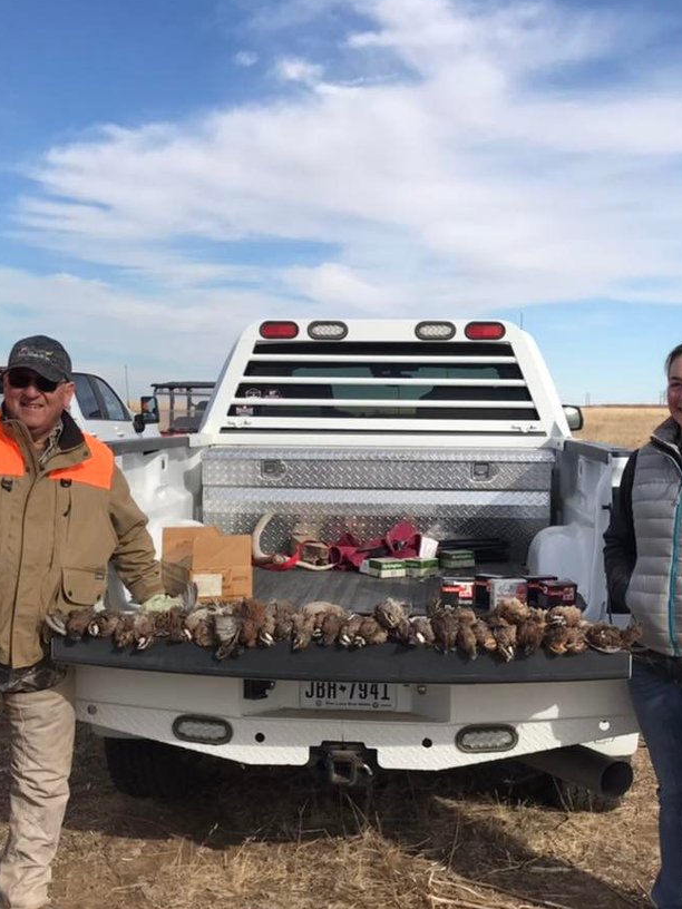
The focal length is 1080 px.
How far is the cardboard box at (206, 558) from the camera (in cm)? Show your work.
Edge pixels: (160, 563), (252, 563)
True span ≈ 35.7 cm
Apparent span = 252 - 160 = 92 px
Distance = focal length × true span / apparent span = 1080 × 35.7 / 92 = 419.1 cm
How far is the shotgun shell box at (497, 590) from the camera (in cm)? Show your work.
Edge pixels: (473, 591), (527, 591)
True span ≈ 19.4 cm
Apparent span = 527 - 473 = 54 px
Distance = focal length × true span / apparent span = 1080 × 19.4 / 54 = 388.0 cm
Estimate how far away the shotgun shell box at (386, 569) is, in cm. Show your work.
Edge pixels: (360, 569), (406, 567)
True span ≈ 21.2 cm
Apparent span = √((406 - 360)² + (569 - 567)²) = 46 px
Distance = focal length × true span / apparent span = 1080 × 21.2 / 46 = 497.7 cm
